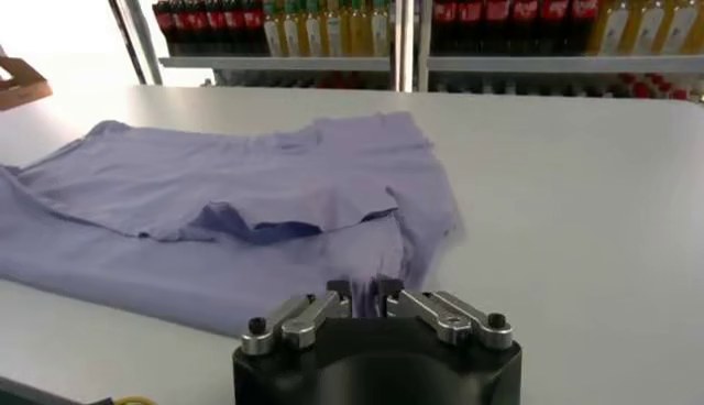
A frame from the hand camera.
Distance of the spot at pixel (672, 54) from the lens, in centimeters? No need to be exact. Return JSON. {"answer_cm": 93}
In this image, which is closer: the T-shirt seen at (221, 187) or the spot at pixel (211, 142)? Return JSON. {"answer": "T-shirt seen at (221, 187)"}
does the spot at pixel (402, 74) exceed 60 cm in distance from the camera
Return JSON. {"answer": true}
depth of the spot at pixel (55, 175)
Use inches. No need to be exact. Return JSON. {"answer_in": 18}
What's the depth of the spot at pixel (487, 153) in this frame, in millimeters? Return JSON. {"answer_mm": 460}
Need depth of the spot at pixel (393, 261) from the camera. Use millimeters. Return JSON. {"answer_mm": 295}
